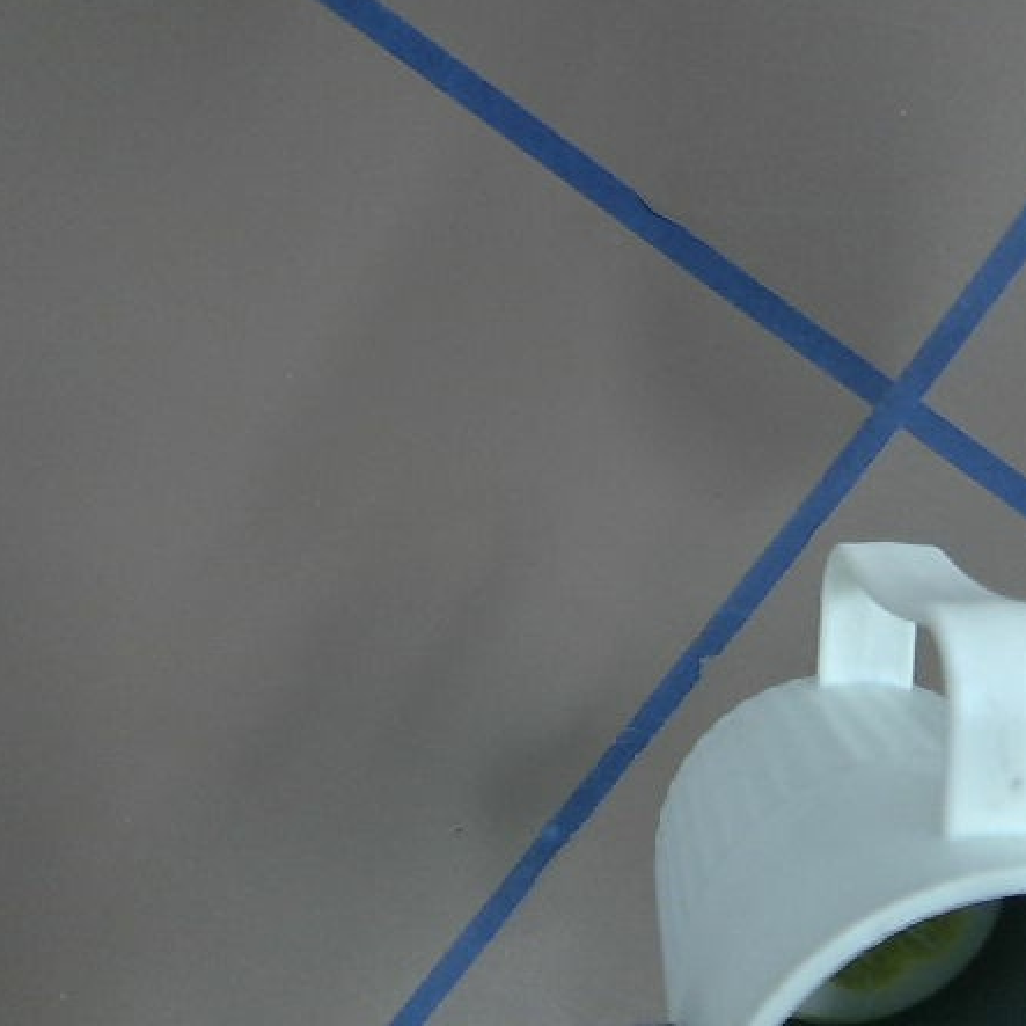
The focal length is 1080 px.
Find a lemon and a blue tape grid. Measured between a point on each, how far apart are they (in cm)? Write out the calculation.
Lemon: pixel (922, 957), depth: about 20.4 cm
Blue tape grid: pixel (897, 401), depth: about 33.2 cm
Difference across the image: about 12.2 cm
Depth difference = 33.2 - 20.4 = 12.8 cm
Straight-line distance = sqrt(difference across the image^2 + depth difference^2) = sqrt(12.2^2 + 12.8^2) = 17.7 cm
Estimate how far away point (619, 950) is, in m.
0.38
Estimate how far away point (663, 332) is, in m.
0.33
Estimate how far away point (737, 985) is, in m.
0.14
